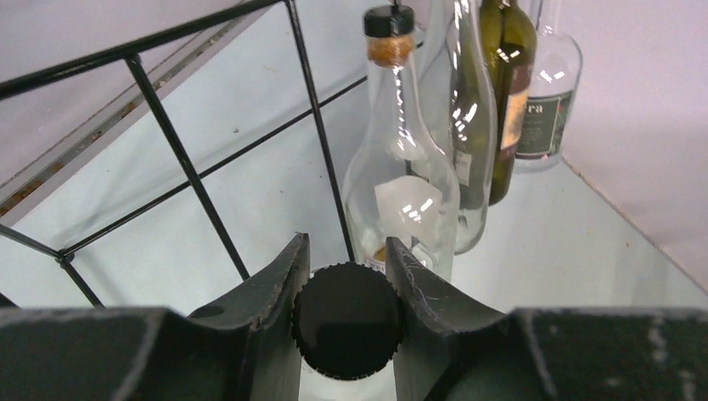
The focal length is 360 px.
> At a 1 cm opening, is the round cap seen at (347, 321) narrow enough for the gripper fingers?
no
> Seen from the wrist camera, is moving the round cap seen at (347, 321) toward the bottle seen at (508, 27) a move to the right or to the left?
right
> in the image, relative to the dark label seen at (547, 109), is the rack seen at (126, 52) left or right?
left
> Tell me whether the bottle has to head closer to the camera or farther from the camera to reach the round cap seen at (347, 321).
closer
> If someone slid the bottle over to the dark label, would it travel up or down in the frame?
down
> If the gripper picked up the rack seen at (126, 52), would it bring it closer to the camera or farther from the camera to place it at the dark label?
farther
> To place the dark label at the round cap seen at (347, 321), would a person move it down or up in the picture?
down
> On the screen, to get to the rack seen at (126, 52), which vertical direction does the round cap seen at (347, 321) need to take?
up
